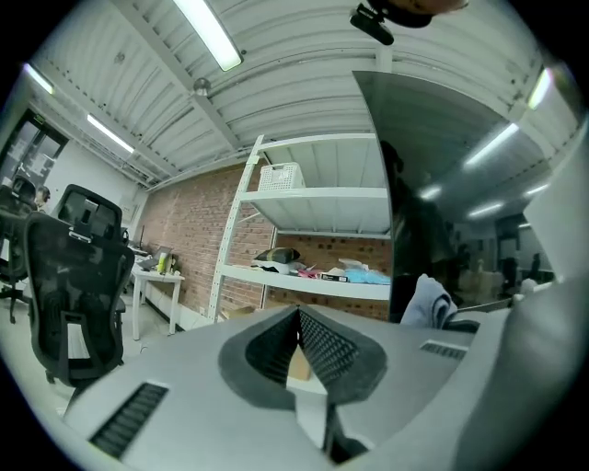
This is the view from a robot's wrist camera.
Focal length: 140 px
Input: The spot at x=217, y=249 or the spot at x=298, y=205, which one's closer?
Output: spot at x=298, y=205
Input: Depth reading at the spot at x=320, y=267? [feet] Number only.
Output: 4.0
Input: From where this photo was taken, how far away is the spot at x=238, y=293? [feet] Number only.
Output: 4.4
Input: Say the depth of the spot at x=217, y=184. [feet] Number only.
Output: 6.5
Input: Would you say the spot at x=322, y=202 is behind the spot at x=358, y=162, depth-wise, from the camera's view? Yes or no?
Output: No
